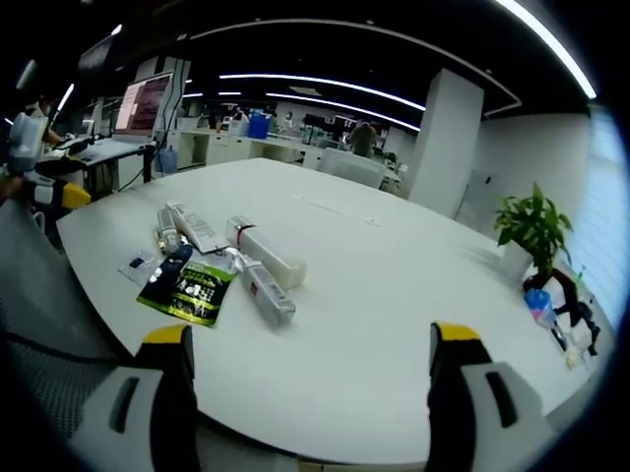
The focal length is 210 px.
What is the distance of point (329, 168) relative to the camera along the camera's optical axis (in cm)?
128.5

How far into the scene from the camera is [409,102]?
3379 mm

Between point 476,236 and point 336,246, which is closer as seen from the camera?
point 336,246

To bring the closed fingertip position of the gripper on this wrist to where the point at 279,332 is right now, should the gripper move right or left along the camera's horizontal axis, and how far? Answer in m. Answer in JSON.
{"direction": "left", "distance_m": 0.049}

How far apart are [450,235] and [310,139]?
526.6cm

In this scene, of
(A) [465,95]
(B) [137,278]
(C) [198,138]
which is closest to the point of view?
(B) [137,278]

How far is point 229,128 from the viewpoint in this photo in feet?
8.606

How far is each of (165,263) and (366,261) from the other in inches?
13.97

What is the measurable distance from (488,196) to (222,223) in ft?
10.161

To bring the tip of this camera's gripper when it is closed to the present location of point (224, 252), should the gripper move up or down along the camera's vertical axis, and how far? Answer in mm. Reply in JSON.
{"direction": "up", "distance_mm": 28}

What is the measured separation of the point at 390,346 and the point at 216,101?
646.1cm

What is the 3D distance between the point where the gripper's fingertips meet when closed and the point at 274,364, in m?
0.101

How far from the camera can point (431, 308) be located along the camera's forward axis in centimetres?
30.0

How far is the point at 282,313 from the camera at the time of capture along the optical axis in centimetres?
20.9

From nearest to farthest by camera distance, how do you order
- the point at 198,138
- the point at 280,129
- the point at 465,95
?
the point at 465,95 → the point at 198,138 → the point at 280,129

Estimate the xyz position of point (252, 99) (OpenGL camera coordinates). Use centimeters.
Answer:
(-180.6, 406.1, -505.0)

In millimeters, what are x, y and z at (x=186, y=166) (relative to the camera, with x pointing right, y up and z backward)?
(-2374, 1292, -3222)

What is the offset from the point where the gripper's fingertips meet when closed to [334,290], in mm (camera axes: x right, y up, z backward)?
(20, -27, -172)

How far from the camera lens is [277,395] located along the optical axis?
0.473 ft

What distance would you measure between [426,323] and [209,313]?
30.7cm

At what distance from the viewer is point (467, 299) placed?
34.2 centimetres

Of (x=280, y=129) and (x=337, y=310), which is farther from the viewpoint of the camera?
(x=280, y=129)

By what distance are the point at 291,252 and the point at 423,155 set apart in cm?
253.0

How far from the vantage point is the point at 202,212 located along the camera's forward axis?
417mm

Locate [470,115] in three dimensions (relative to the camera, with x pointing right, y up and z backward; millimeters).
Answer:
(1976, 1509, -1704)

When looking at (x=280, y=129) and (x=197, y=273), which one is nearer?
(x=197, y=273)

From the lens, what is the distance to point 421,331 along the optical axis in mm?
249
